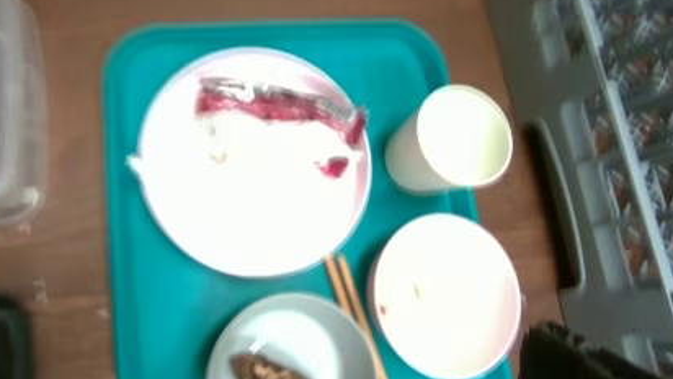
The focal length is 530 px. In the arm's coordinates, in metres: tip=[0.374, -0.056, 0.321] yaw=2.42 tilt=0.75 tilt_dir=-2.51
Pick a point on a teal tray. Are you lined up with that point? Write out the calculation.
Teal tray: at (178, 299)
Going straight down, the gripper lands at: (183, 310)
Gap right in the picture ≈ -0.004 m
Gap up in the picture ≈ 0.007 m
Picture right, in the arm's axes = (cos(yaw), sin(yaw)) = (cos(2.42), sin(2.42)) = (-0.751, 0.661)
Picture up, in the arm's axes = (-sin(yaw), cos(yaw)) = (-0.661, -0.751)
Move = gap right × picture right + gap up × picture up = -0.004 × (-0.751, 0.661) + 0.007 × (-0.661, -0.751) = (-0.002, -0.008) m
Goal = tip + move = (0.374, -0.056) + (-0.002, -0.008) = (0.372, -0.064) m
Length of the move = √((-0.002)² + (-0.008)²) = 0.008 m
Lined up (within 0.02 m)? 0.008 < 0.02, so yes
